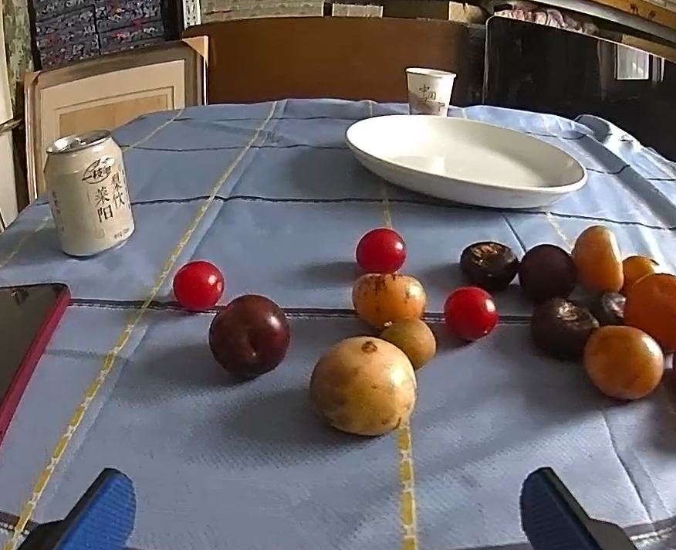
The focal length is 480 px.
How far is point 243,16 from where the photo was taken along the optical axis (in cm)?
135.1

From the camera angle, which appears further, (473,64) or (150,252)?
(473,64)

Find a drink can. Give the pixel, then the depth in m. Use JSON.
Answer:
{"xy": [89, 193], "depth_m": 0.313}

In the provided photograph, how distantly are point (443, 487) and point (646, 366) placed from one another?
0.12m

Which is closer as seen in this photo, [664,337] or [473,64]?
[664,337]

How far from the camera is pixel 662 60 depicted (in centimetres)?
123.7

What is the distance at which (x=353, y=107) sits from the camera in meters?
0.75

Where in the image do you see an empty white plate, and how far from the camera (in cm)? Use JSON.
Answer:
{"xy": [467, 160], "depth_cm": 53.5}

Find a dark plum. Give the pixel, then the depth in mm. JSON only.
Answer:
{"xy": [249, 336], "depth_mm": 218}

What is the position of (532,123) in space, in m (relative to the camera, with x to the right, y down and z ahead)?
(0.333, -0.271, 0.748)

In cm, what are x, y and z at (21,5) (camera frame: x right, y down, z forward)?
(-109.0, -101.4, 120.8)

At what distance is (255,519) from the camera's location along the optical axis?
0.16m

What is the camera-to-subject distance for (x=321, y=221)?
1.263 ft

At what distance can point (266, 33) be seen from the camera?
52.84 inches

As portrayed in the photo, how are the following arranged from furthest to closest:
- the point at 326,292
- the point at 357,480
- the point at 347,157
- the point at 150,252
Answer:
the point at 347,157 > the point at 150,252 > the point at 326,292 > the point at 357,480

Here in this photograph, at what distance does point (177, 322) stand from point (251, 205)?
0.556 feet

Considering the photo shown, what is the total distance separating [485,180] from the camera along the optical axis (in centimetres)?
47.8

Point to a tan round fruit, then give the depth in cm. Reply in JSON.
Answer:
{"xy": [363, 384], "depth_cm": 18.6}

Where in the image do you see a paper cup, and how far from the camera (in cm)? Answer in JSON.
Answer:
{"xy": [430, 90], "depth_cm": 64.0}

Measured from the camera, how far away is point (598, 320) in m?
0.25

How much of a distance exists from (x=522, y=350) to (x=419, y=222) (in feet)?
0.53

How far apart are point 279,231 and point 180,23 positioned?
4.395 feet
